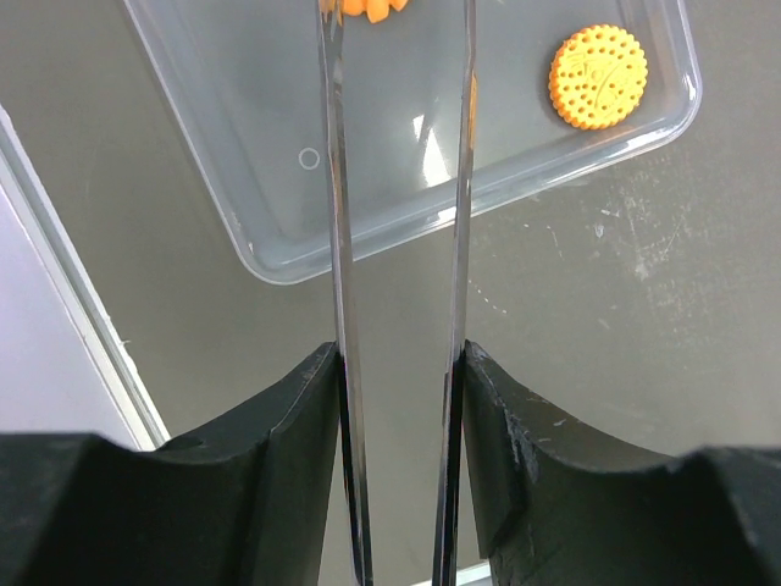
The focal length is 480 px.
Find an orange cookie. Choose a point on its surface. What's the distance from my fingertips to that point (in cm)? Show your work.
Where the fingertips would meet: at (399, 355), depth ≈ 14.9 cm
Orange cookie: at (598, 76), depth ≈ 23.1 cm
Ahead = object depth - fingertip depth = 23.1 - 14.9 = 8.2 cm
Right of the fingertips ≈ 9.8 cm
Down from the fingertips ≈ -12.5 cm
Distance = sqrt(ahead^2 + right^2 + down^2) = sqrt(8.2^2 + 9.8^2 + (-12.5)^2) = 17.9 cm
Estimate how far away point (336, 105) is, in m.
0.245
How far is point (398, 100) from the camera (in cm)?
24.5
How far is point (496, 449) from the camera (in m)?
0.092
